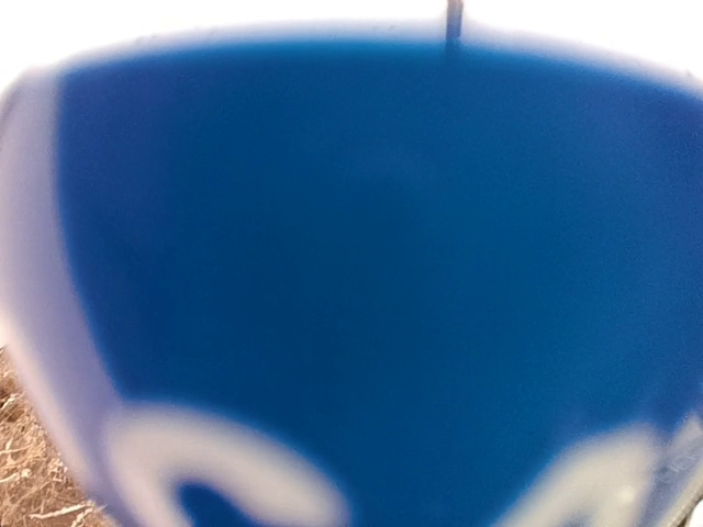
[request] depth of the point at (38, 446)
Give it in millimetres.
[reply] 312 millimeters.
